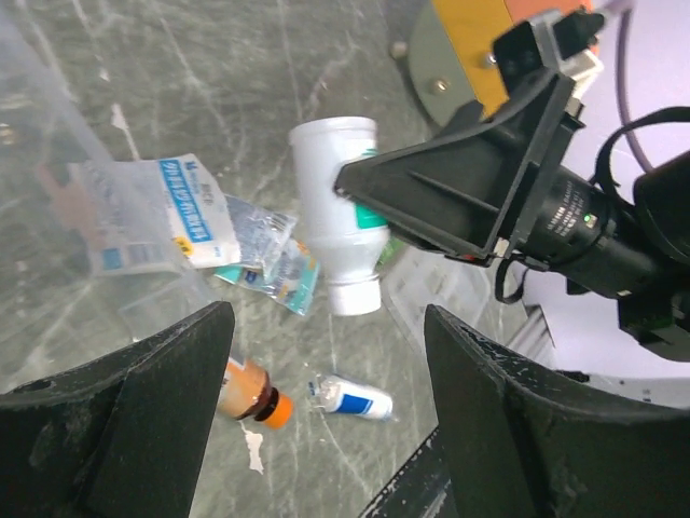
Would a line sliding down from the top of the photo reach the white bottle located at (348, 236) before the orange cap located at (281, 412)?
Yes
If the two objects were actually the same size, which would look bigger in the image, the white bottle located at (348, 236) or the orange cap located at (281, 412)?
The white bottle
